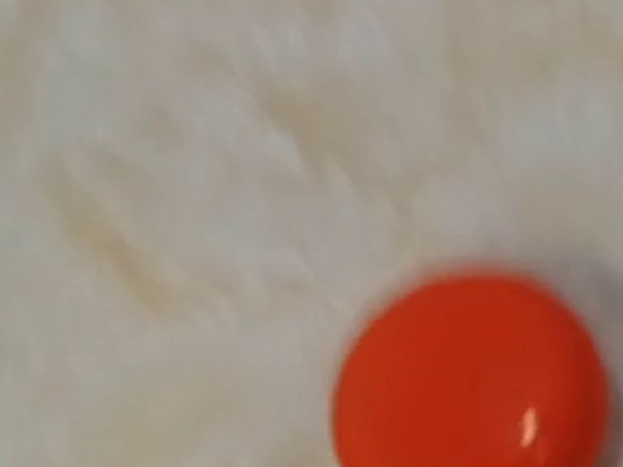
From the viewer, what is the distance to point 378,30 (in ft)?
0.83

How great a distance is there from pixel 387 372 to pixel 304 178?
6.6 centimetres

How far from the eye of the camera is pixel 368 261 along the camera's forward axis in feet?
0.74

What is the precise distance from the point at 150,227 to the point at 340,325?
0.06m

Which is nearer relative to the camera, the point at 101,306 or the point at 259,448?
the point at 259,448

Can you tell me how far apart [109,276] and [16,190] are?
0.154 feet

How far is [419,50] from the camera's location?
0.806 ft

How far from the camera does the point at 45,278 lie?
265 mm

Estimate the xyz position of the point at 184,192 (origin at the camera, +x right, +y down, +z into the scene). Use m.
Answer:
(-0.030, -0.010, 0.258)

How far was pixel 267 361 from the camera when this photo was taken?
0.743 ft

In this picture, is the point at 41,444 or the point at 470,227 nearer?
the point at 470,227

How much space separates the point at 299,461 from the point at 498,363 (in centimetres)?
5.1

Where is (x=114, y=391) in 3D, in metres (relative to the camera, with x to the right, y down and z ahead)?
(-0.044, 0.035, 0.240)

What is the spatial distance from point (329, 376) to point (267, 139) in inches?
2.49

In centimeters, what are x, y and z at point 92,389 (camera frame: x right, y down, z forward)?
(-4.9, 3.5, 24.3)

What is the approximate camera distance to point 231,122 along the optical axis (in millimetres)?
261

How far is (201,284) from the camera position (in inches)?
9.56

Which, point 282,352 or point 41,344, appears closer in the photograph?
point 282,352

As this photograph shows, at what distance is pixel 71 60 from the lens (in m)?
0.30

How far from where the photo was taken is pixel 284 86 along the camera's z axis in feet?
0.85

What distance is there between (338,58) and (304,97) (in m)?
0.01
